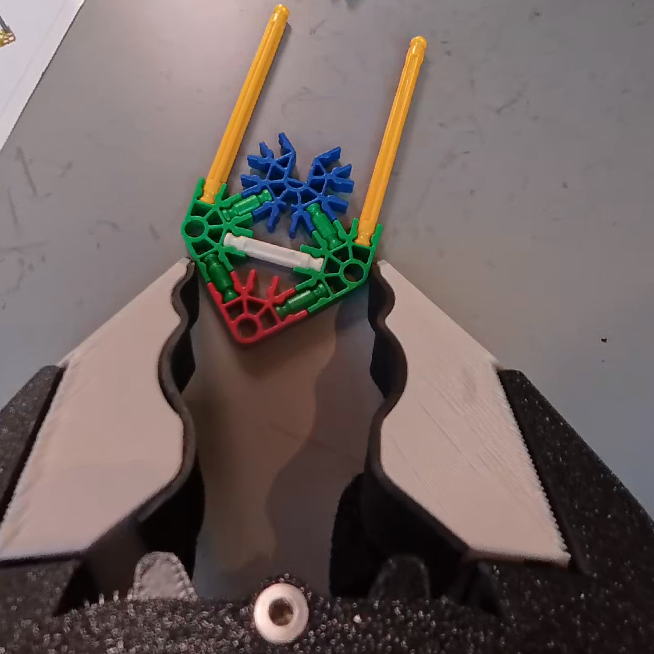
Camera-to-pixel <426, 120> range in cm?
Somewhere near 17 centimeters.
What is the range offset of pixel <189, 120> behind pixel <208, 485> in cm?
Roughly 3 centimeters farther from the camera.
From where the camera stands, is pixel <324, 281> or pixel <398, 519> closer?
I'd say pixel <398, 519>.
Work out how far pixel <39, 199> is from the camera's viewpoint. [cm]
15 centimeters or so.
